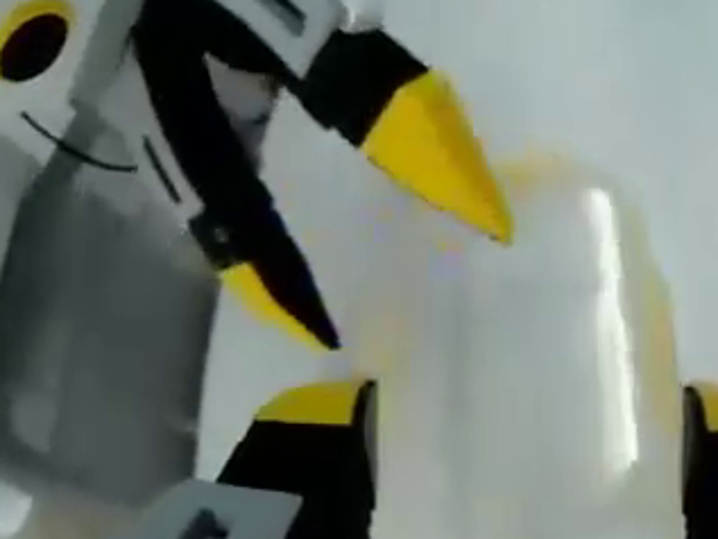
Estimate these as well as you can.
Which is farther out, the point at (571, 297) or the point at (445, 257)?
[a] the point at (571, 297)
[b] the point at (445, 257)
[b]
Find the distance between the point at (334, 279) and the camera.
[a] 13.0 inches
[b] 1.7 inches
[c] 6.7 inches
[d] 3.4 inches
[a]
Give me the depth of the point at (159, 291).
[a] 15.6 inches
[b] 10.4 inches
[a]
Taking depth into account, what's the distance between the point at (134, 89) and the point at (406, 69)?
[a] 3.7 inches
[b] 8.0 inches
[a]
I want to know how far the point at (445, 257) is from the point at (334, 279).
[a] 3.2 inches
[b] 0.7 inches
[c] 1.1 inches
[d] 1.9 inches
[a]
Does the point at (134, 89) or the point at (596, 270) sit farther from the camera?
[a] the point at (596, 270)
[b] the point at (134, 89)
[a]
